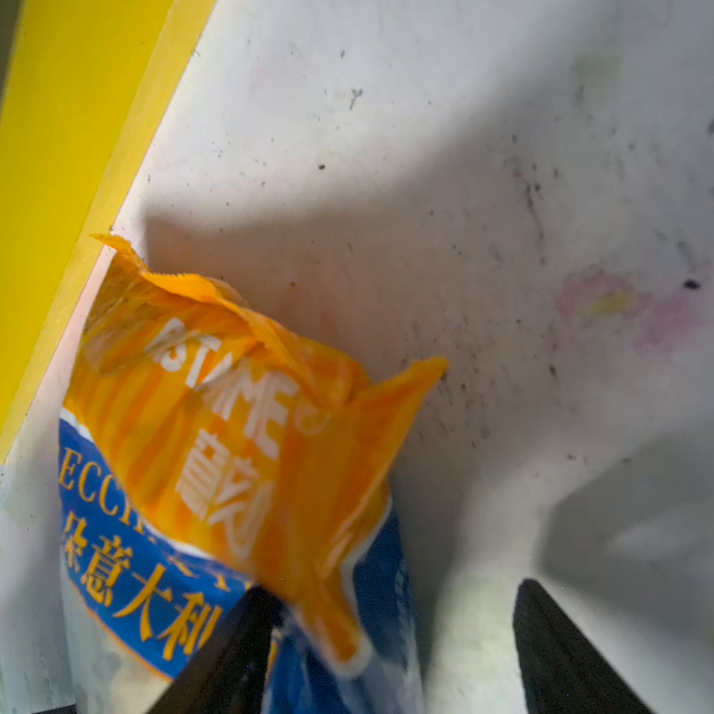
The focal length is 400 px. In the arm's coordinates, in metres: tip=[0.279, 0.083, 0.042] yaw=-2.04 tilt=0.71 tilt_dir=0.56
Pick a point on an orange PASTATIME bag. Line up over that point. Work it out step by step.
Orange PASTATIME bag: at (244, 427)
Going straight down, the gripper lands at: (442, 544)
Offset right in the image ~ -0.035 m
Offset up in the image ~ 0.036 m
Image right, in the arm's axes = (cos(yaw), sin(yaw)) = (cos(-2.04), sin(-2.04)) = (-0.452, -0.892)
Image up, in the arm's axes = (-sin(yaw), cos(yaw)) = (0.892, -0.452)
Move = offset right * image right + offset up * image up = -0.035 * (-0.452, -0.892) + 0.036 * (0.892, -0.452) = (0.048, 0.015) m
New position = tip + move = (0.279, 0.083) + (0.048, 0.015) = (0.327, 0.098) m
Length of the move = sqrt(0.048**2 + 0.015**2) = 0.050 m
Lined up to begin with (within 0.02 m)? 0.050 >= 0.02, so no
